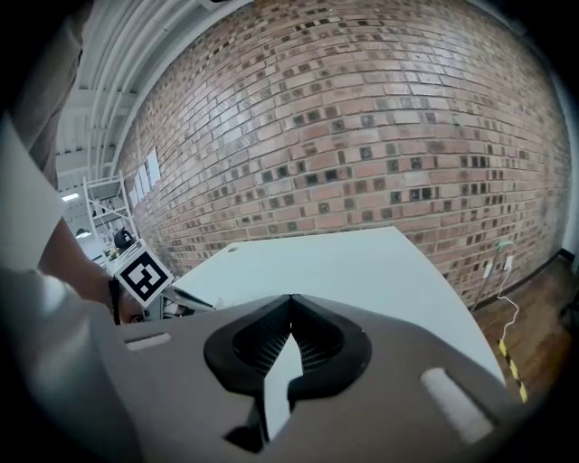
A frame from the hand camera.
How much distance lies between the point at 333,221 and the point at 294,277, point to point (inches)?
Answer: 12.4 inches
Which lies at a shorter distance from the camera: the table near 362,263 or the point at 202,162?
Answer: The table near 362,263
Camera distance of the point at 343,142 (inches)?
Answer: 17.3 inches
